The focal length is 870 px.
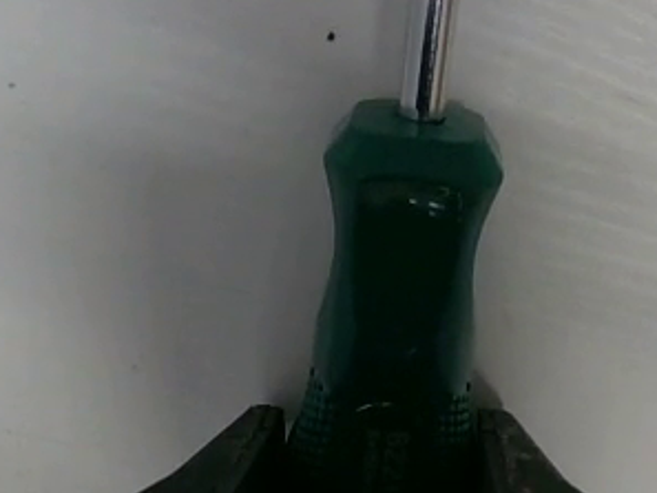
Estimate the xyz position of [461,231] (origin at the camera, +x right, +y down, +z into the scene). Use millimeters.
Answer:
(18, -2, 115)

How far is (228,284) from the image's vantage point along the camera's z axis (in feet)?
0.46

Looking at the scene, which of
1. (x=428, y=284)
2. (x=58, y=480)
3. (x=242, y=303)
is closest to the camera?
(x=428, y=284)

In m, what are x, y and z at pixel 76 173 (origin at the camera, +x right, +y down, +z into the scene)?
(-0.037, -0.011, 0.134)

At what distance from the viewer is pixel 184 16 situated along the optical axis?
4.73 inches

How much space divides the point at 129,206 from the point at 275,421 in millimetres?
40

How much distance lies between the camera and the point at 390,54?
0.389 ft

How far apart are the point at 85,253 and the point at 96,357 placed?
2.0 cm

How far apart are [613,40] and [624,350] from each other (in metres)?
0.05

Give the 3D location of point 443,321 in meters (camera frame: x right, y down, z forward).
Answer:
(0.016, 0.010, 0.120)

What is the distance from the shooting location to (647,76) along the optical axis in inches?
4.51

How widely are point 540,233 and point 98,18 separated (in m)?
0.07

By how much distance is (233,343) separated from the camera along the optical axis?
144 mm

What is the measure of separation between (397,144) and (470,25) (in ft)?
0.06

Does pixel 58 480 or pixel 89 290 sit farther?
pixel 58 480

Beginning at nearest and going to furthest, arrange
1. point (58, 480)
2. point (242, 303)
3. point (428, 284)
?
point (428, 284) → point (242, 303) → point (58, 480)

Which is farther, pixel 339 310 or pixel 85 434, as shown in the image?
pixel 85 434

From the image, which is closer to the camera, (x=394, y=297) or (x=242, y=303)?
(x=394, y=297)

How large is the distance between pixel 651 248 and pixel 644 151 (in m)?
0.02

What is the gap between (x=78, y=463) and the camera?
162 millimetres

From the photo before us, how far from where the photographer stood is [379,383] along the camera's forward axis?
123 millimetres

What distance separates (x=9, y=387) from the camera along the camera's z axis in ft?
0.51

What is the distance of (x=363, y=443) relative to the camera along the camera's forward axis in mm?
126
